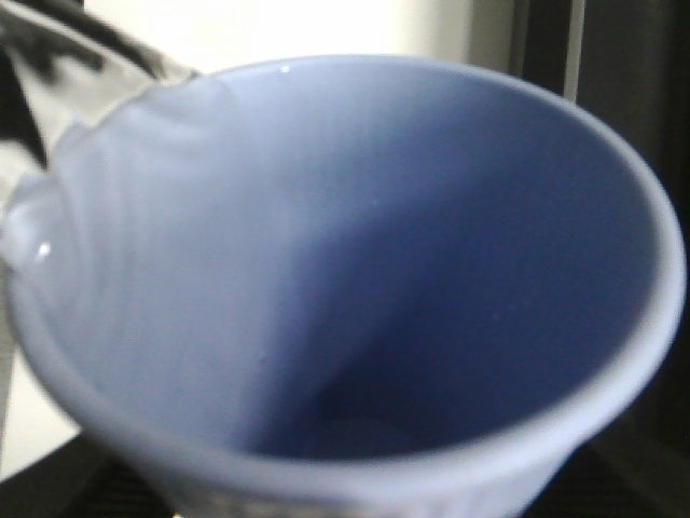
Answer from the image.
Ranking the surface at (363, 192) and the surface at (189, 159) by depth, the farther comes out as the surface at (363, 192).
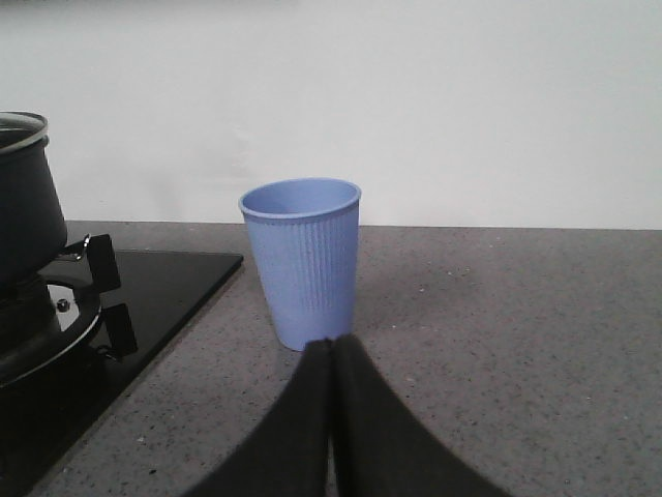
Ranking the surface at (595, 181) and the surface at (627, 370) by depth, the farther comes out as the surface at (595, 181).
